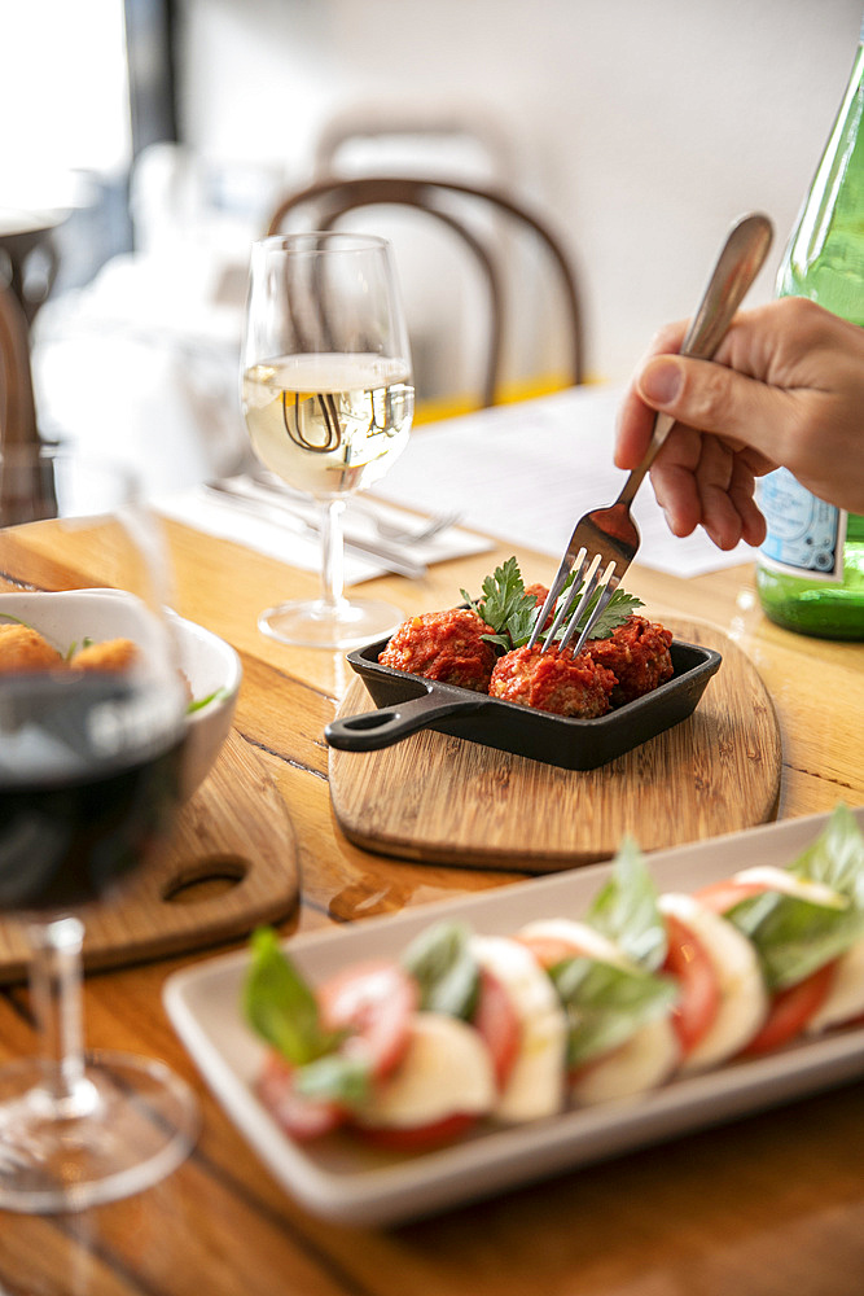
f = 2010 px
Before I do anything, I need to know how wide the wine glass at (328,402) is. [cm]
8.1cm

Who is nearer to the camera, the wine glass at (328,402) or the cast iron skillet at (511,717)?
the cast iron skillet

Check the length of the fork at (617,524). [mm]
211mm

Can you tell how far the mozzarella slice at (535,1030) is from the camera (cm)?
59.9cm

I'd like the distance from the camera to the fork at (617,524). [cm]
88.7cm

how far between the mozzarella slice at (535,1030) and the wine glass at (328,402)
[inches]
16.3in

